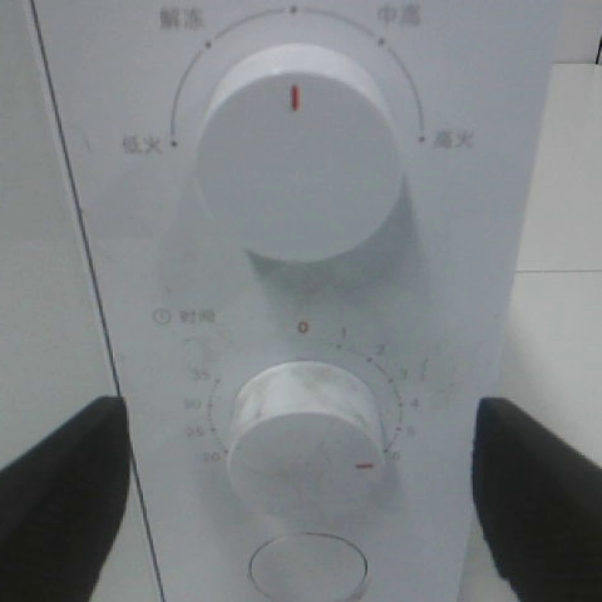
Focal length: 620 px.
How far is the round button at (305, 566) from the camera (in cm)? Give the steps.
True span: about 3.7 cm
Opposite edges: (250, 566), (366, 566)
Span in the image = 366 - 250 = 116 px
Distance = focal length * true span / span in the image = 620 * 3.7 / 116 = 19.8 cm
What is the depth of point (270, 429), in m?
0.149
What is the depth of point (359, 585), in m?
0.204
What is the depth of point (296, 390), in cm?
14.9
